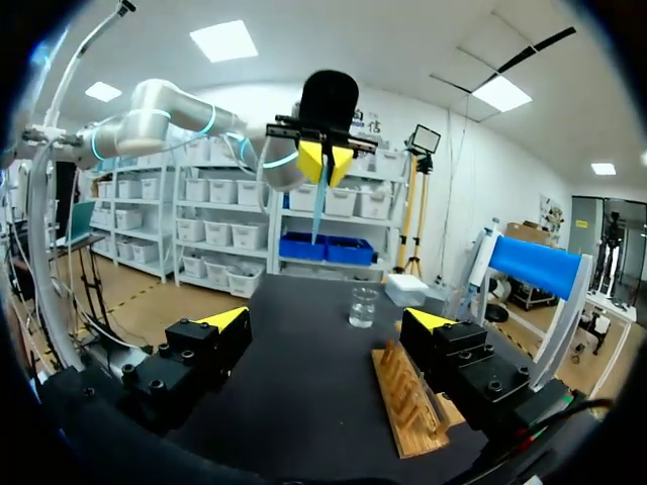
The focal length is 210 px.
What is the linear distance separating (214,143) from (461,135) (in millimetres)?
3104

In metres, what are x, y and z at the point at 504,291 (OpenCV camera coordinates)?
(2.441, 0.768, 2.113)

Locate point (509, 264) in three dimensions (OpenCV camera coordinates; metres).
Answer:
(0.339, 0.053, 0.290)

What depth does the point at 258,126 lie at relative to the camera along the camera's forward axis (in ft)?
1.20

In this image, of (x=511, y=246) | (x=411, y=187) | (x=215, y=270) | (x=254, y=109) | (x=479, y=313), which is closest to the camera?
(x=511, y=246)

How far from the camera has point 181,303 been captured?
5.412 ft

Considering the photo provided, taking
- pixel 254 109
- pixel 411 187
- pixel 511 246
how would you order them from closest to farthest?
1. pixel 511 246
2. pixel 411 187
3. pixel 254 109

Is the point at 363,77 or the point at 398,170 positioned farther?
the point at 363,77

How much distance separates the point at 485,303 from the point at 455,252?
2.48m

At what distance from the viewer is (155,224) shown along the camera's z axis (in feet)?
7.65

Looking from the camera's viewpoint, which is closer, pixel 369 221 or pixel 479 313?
pixel 479 313

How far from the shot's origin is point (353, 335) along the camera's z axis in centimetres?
44.7

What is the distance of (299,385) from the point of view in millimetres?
278

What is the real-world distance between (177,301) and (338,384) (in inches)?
82.03

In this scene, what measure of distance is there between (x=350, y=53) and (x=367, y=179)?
1.42 meters

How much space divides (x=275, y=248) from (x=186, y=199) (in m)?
1.18

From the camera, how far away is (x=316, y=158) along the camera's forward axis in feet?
0.54

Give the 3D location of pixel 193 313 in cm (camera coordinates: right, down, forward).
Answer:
(-121.0, 70.1, 155.2)

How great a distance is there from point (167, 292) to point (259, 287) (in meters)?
1.93

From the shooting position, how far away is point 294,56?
1.69m

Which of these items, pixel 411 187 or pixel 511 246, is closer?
pixel 511 246

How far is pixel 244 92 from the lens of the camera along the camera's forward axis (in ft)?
7.17

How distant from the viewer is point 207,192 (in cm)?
195.8
